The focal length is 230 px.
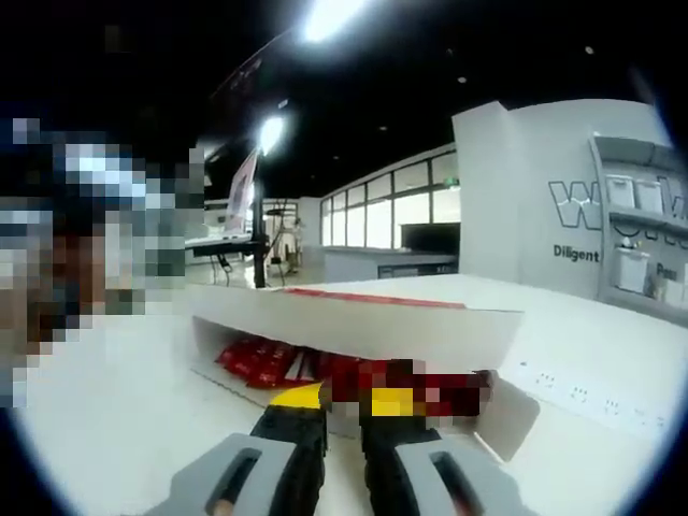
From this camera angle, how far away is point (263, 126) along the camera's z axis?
43.7cm

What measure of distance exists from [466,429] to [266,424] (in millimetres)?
121

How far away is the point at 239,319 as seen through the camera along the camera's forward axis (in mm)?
148

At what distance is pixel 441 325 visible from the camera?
100 mm

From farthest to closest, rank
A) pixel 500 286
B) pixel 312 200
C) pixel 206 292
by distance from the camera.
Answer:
pixel 312 200 → pixel 500 286 → pixel 206 292

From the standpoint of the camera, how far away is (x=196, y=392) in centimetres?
13.6

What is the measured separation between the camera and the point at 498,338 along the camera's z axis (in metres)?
0.083

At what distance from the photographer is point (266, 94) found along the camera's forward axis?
0.399m

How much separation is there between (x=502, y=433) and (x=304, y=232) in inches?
186.36

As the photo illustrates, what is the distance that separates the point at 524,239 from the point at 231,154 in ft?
7.609

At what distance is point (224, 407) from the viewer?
126 millimetres

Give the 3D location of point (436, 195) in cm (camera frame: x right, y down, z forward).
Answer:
(137.5, -121.8, 299.3)

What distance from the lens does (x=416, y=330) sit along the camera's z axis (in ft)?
0.350

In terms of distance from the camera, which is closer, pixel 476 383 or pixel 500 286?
pixel 476 383

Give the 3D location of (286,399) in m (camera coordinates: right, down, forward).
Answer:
(-0.025, 0.054, 0.087)

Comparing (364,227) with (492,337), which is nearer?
(492,337)

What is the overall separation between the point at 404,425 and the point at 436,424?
0.071 meters
